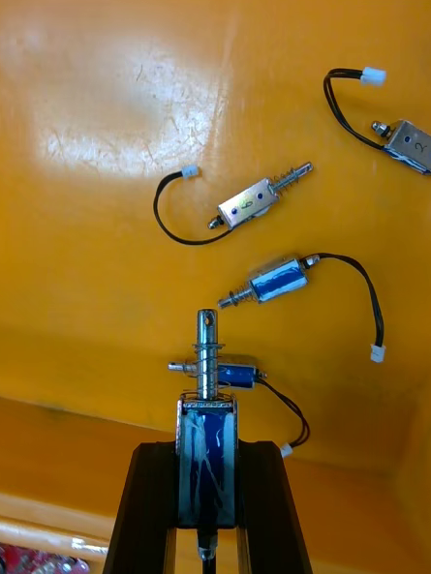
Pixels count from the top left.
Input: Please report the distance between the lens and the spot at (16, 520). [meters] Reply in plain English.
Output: The z-distance from the camera to the spot at (16, 520) is 0.197 m.
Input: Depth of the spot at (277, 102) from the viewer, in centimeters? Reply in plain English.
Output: Along the camera's viewing axis, the spot at (277, 102) is 19.3 cm out.
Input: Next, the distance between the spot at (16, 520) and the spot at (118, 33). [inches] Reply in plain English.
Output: Straight-line distance, the spot at (16, 520) to the spot at (118, 33): 10.1 in.
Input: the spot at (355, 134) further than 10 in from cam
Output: nope
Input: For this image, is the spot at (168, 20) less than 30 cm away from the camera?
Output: yep
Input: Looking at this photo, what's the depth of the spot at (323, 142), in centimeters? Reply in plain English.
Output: The estimated depth of the spot at (323, 142) from the camera is 19.7 cm.
